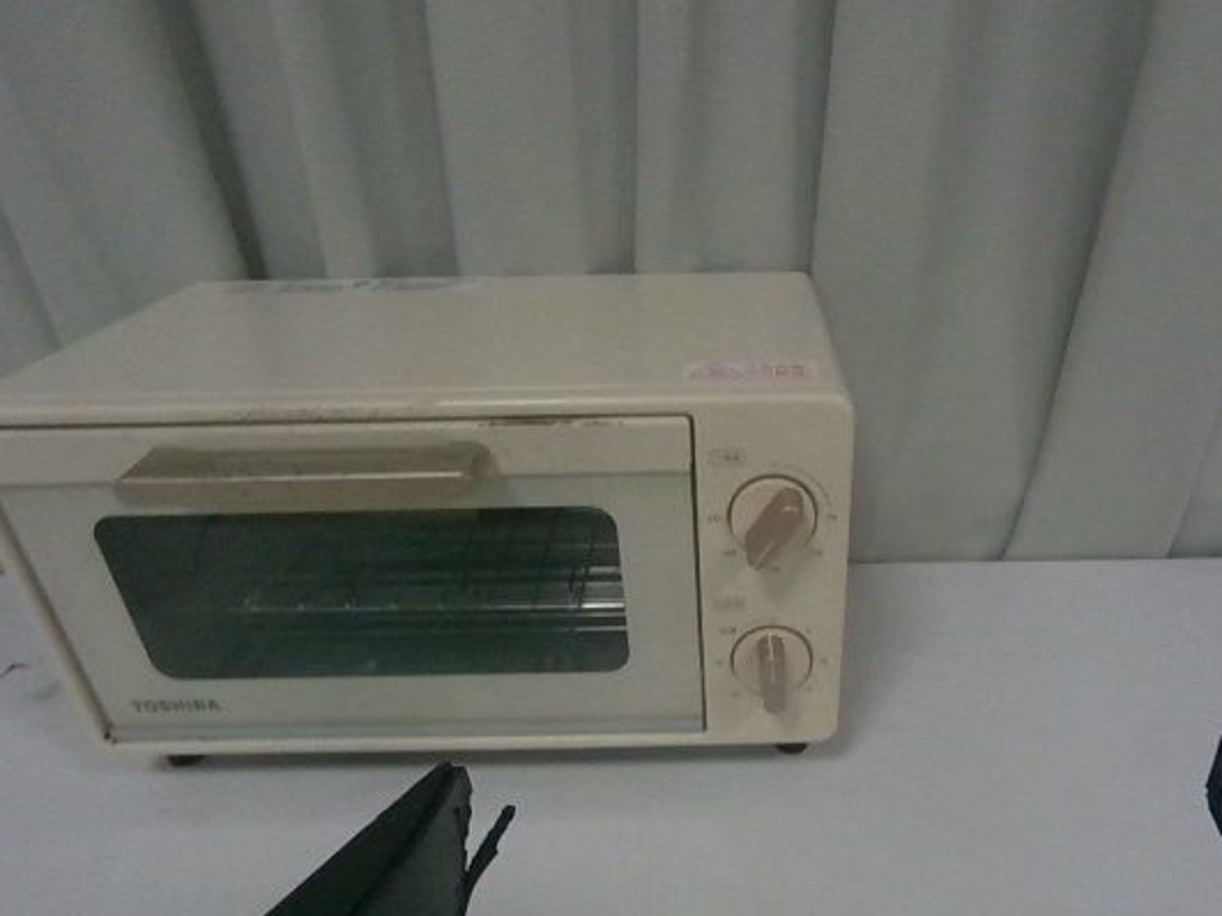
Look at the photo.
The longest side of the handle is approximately 13.3 cm.
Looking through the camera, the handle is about 32.7 cm away.
